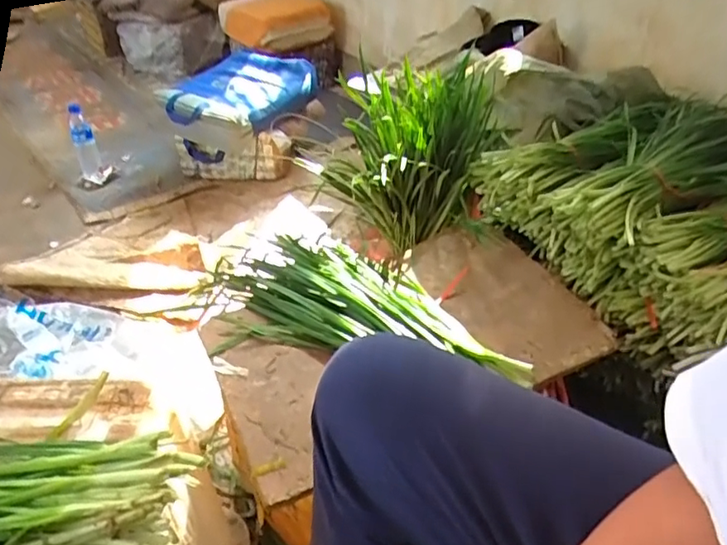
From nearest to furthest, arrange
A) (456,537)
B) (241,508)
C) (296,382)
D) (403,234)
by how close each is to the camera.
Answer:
(456,537) < (296,382) < (241,508) < (403,234)

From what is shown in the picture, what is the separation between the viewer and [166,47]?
2304 millimetres

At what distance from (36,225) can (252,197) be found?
0.573 metres

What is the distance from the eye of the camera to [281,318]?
76.5 cm

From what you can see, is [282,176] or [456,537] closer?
[456,537]

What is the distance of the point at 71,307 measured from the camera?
4.148 feet

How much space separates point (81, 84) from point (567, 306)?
2.371 meters

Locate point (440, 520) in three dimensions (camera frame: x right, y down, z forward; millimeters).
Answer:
(56, 179, 415)

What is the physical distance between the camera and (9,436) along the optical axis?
57.7 centimetres

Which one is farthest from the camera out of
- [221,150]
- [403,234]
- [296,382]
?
[221,150]

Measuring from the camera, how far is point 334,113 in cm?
180.3

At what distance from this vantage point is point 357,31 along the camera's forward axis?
210.7cm

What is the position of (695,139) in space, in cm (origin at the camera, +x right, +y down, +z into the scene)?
(50.7, -20.3, 87.6)

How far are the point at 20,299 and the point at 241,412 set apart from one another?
2.667ft

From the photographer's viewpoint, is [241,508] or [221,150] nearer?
[241,508]

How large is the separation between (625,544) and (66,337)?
115.4 cm

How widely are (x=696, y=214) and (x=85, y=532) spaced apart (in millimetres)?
819

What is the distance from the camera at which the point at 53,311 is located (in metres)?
1.240

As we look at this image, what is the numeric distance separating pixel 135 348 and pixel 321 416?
87.0cm

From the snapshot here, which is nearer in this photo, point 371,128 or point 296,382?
point 296,382

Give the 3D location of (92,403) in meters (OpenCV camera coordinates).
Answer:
(-0.284, 0.138, 0.602)

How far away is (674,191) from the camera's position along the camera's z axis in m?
0.820

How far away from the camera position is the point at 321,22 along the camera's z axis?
190.0 cm
